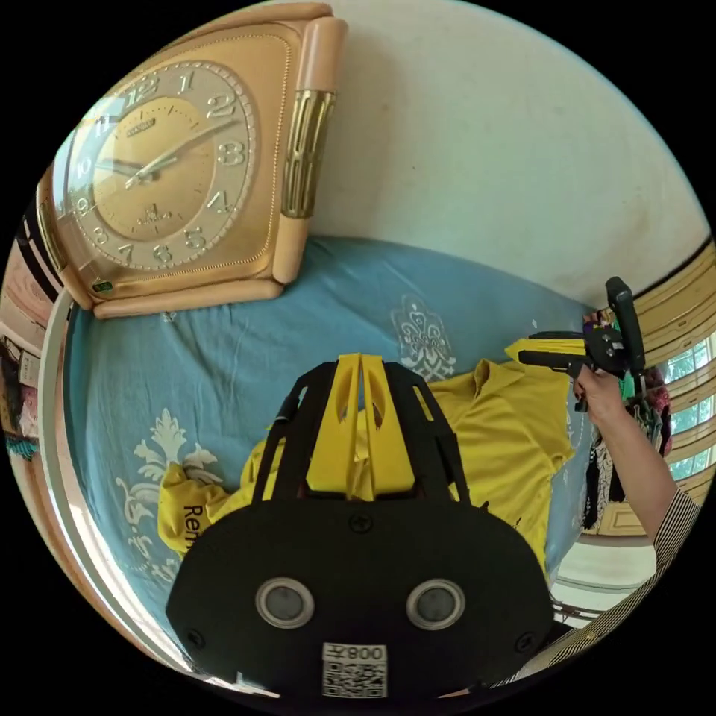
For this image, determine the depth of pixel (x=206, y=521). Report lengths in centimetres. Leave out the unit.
17.7
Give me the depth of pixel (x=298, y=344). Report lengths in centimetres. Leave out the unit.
29.4
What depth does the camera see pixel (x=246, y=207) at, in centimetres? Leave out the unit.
19.4
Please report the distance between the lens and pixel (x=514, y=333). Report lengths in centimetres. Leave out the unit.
43.3
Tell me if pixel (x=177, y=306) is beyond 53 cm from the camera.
No.
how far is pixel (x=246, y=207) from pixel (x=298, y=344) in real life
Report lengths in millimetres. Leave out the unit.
199
